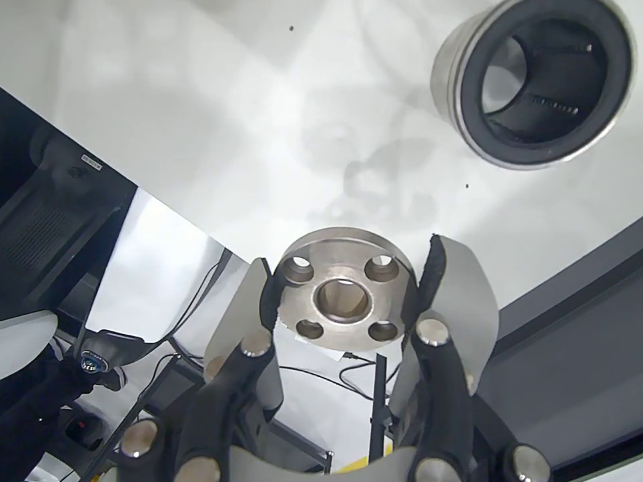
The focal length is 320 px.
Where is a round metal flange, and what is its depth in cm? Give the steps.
Position in the image: (347, 281)
Endpoints: (283, 289), (415, 289)
Size in pixels = 415 − 283 = 132 px
Physical size ≈ 4.7 cm
Depth = focal length × physical size ÷ size in pixels = 320 × 4.7 ÷ 132 = 11.4 cm
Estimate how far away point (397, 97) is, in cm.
15.9
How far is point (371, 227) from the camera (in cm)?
20.0
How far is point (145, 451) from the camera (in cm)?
6.9
